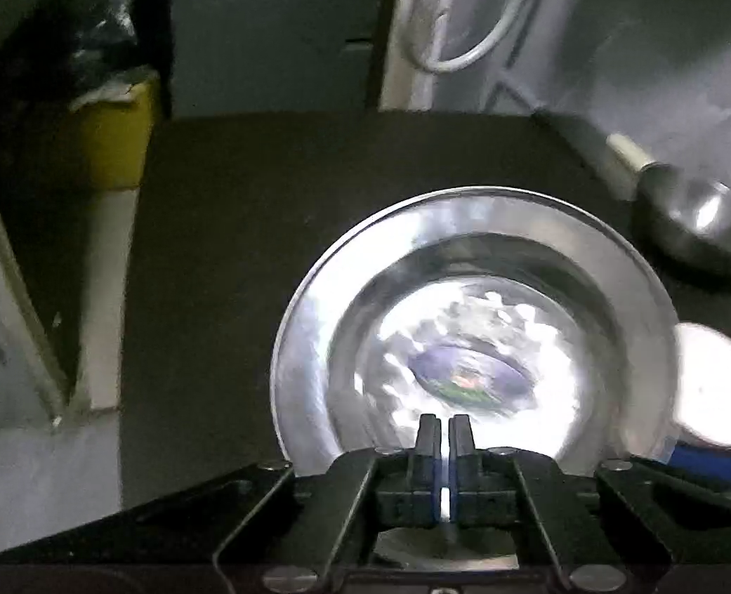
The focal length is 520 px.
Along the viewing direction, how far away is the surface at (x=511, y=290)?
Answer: I'd say 0.176 meters.
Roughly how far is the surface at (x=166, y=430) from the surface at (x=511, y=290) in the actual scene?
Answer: Estimated: 0.170 meters.
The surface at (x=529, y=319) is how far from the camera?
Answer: Around 0.174 meters.
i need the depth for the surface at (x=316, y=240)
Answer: Around 0.344 meters.
